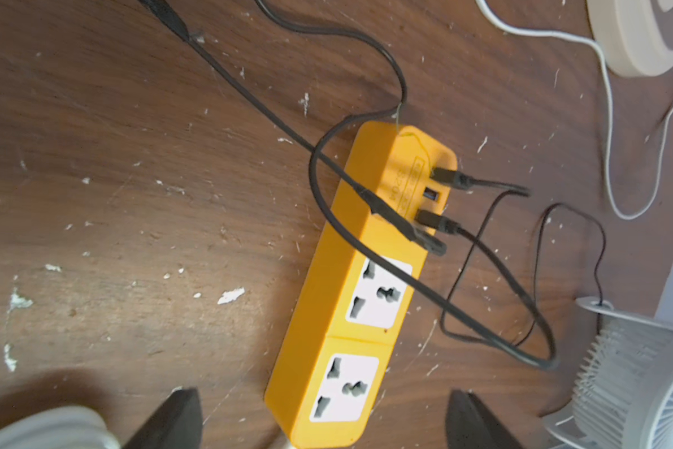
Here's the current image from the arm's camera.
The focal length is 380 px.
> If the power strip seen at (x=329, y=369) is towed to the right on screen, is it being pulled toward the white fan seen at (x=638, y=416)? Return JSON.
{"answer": "yes"}
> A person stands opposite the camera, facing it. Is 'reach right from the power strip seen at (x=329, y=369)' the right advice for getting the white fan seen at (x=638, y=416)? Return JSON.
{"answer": "no"}
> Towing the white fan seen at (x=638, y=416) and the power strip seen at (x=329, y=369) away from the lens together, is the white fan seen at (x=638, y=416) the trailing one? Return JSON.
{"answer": "no"}
